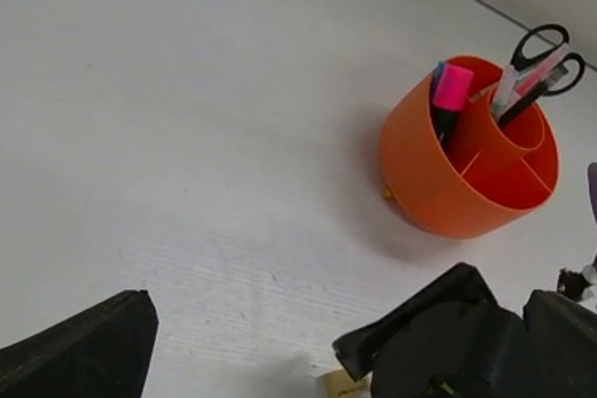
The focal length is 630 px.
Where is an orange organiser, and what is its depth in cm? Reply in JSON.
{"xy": [503, 174], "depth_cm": 54.3}
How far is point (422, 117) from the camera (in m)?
0.498
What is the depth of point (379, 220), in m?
0.548
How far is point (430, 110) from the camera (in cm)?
50.7
